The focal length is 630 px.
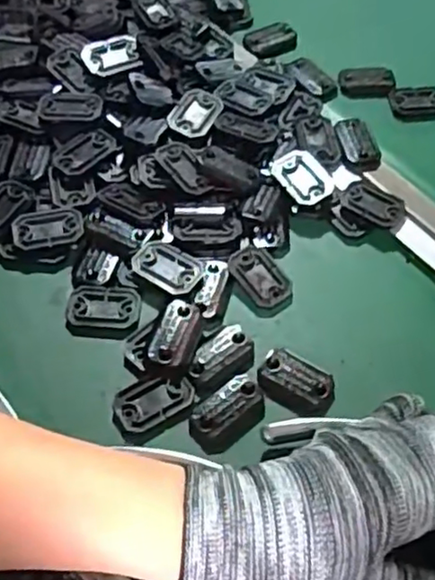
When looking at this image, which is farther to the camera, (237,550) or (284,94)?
(284,94)

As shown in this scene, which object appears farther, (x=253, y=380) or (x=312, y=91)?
(x=312, y=91)

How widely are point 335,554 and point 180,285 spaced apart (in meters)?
0.194

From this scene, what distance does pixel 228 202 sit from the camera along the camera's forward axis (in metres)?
0.412

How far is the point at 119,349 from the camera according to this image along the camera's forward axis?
0.367 meters

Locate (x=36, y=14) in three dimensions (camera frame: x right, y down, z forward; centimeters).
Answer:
(-13.9, -21.3, 52.6)

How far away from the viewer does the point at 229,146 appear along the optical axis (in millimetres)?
430

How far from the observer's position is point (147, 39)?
1.548 feet

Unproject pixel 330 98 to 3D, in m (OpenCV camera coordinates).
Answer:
(0.085, -0.142, 0.481)

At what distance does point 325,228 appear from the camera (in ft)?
1.357

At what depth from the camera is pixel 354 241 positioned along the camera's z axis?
1.344 feet

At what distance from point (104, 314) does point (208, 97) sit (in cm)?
17.4

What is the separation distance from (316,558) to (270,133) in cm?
29.7

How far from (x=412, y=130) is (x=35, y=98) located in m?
0.268

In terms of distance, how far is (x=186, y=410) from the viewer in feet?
1.121

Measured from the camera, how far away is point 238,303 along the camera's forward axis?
385 millimetres

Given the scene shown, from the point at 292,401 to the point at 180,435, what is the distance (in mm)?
64

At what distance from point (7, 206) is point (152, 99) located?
121 mm

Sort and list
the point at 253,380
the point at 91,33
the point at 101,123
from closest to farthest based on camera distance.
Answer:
the point at 253,380, the point at 101,123, the point at 91,33

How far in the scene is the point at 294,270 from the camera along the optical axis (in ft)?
1.312

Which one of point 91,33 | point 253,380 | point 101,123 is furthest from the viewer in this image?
point 91,33

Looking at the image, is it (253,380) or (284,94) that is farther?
(284,94)

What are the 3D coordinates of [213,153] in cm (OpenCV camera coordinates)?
(-0.2, -8.8, 42.3)
